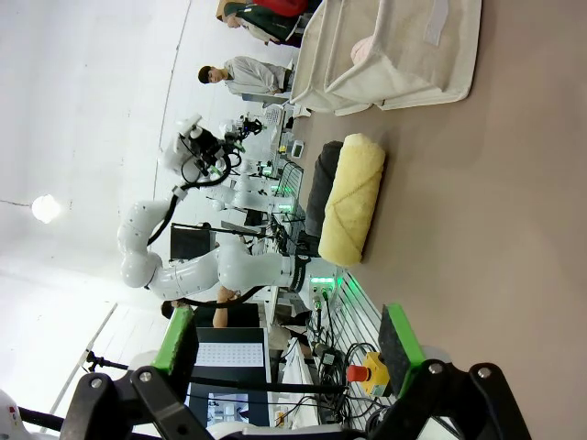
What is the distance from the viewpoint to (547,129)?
219 mm

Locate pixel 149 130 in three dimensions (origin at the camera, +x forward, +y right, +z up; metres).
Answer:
(4.004, -1.938, 1.282)

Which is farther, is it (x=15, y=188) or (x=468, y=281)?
(x=15, y=188)

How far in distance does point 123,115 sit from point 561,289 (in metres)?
4.683

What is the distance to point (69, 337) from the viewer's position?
9.155 ft

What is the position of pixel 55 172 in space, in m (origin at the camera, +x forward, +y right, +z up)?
(3.796, -3.390, 0.764)

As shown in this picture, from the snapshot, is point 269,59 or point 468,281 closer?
point 468,281

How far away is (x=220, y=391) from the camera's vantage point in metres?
1.196

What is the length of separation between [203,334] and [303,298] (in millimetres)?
587

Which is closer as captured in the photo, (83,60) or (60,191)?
(83,60)

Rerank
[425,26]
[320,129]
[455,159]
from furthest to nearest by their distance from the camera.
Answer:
[320,129], [455,159], [425,26]

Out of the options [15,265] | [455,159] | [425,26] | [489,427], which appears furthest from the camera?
[15,265]

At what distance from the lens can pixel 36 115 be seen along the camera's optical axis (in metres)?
3.472

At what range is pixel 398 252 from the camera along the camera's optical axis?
46.8 cm

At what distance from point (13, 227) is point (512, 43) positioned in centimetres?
567.9

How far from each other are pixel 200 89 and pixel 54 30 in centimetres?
250.5

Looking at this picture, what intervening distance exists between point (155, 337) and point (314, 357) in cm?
276.0

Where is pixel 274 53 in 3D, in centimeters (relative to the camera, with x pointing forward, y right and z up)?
(417.7, -27.2, 241.0)

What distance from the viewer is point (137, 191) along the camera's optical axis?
4200mm

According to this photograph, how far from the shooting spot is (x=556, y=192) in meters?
0.209

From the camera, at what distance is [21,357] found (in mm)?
2266

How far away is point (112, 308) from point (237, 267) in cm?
326.1

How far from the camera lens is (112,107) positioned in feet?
12.390
